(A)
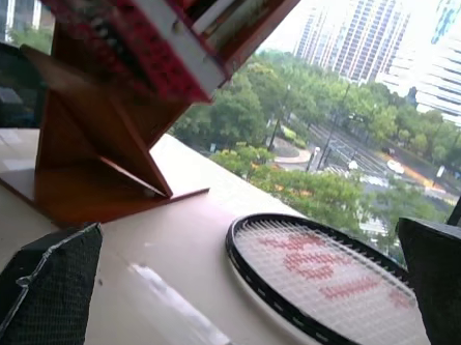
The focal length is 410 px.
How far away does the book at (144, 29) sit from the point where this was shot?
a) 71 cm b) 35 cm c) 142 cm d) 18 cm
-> b)
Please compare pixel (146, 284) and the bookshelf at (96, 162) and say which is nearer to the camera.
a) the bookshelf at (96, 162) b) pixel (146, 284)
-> b)
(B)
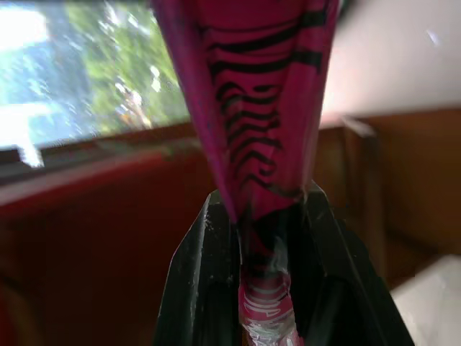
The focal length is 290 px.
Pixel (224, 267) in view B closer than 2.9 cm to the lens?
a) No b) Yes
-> a)
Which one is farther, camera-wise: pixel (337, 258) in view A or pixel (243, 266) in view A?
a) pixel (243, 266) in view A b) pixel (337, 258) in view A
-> b)
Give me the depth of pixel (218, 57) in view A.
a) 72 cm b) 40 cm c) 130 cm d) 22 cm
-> b)
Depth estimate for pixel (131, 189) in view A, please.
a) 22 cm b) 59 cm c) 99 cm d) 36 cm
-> b)
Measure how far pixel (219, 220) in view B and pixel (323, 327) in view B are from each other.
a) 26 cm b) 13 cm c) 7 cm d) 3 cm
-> d)
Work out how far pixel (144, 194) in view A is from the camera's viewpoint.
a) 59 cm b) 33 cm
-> a)
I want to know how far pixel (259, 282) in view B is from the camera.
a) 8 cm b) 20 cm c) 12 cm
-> a)
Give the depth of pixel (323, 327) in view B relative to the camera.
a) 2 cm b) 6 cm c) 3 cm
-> b)
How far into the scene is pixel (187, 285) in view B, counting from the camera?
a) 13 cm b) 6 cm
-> b)
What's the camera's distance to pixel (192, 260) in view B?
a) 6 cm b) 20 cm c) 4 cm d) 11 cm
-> a)
